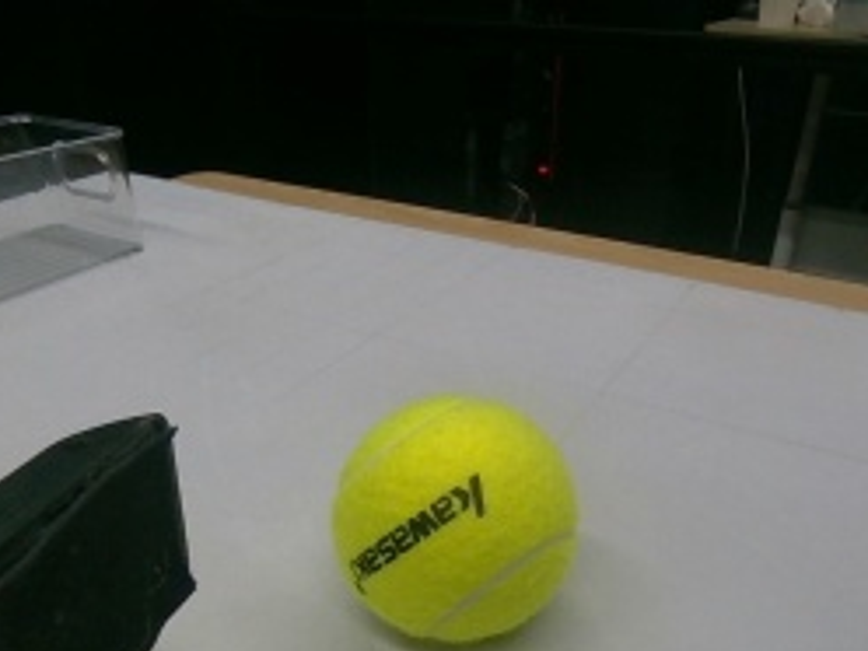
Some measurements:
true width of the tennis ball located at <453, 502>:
6 cm
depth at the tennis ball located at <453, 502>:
18 cm
